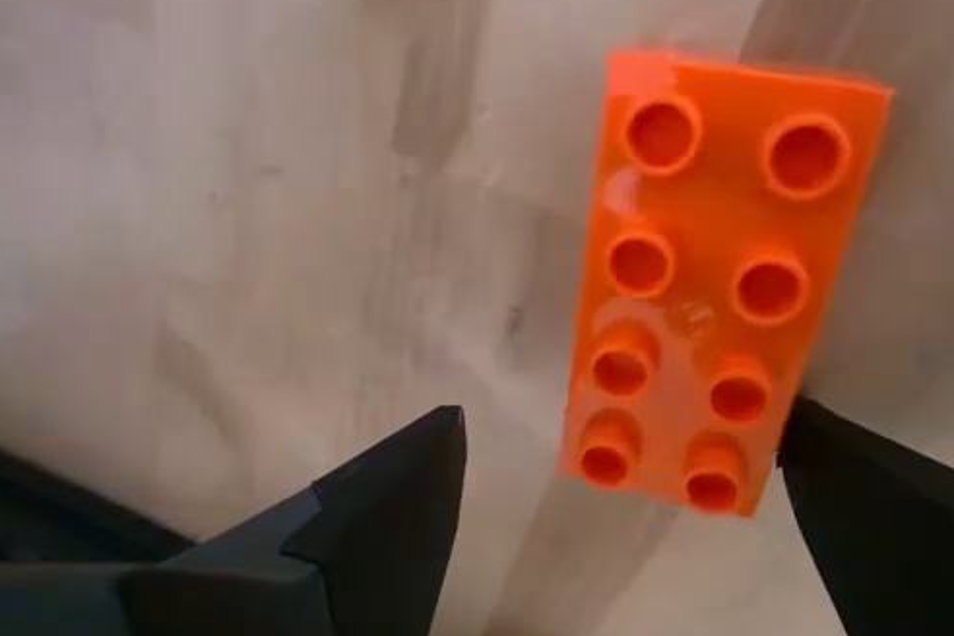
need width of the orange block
31 millimetres
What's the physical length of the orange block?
61 millimetres
